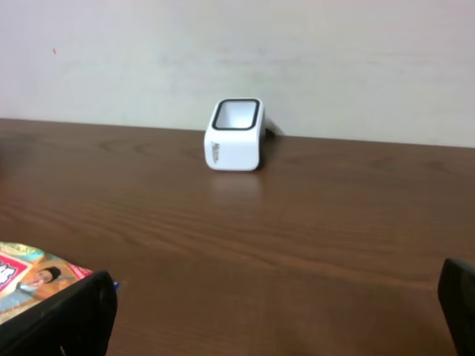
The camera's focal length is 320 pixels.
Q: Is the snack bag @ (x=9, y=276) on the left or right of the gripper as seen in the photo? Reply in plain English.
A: Should be left.
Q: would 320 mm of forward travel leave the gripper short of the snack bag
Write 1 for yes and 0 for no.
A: 0
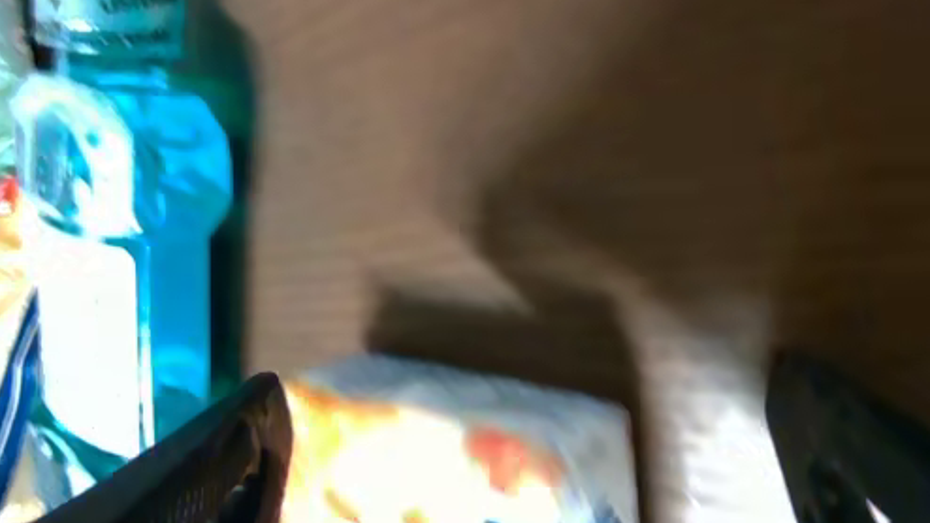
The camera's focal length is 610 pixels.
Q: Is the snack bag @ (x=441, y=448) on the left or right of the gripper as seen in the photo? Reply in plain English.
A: Should be left.
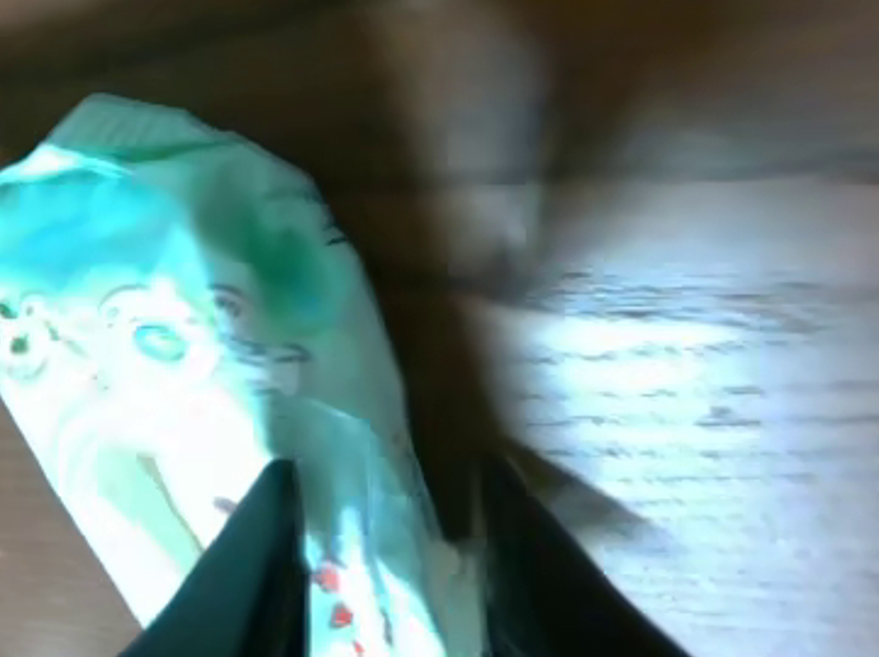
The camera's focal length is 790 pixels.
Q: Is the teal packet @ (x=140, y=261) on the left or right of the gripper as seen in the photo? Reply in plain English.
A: Should be left.
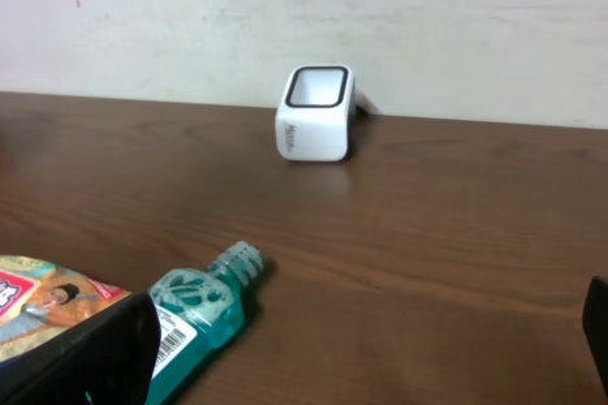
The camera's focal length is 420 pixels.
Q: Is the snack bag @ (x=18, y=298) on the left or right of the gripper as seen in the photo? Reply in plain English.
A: Should be left.
